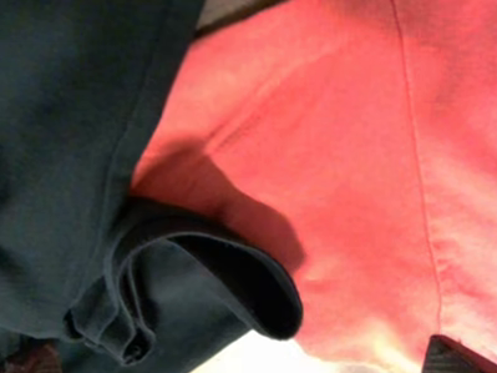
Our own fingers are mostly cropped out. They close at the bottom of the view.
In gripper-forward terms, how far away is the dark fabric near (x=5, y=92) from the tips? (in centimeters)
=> 9.0 cm
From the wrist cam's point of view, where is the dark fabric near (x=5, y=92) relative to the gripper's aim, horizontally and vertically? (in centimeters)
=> 9.1 cm to the left and 5.2 cm up
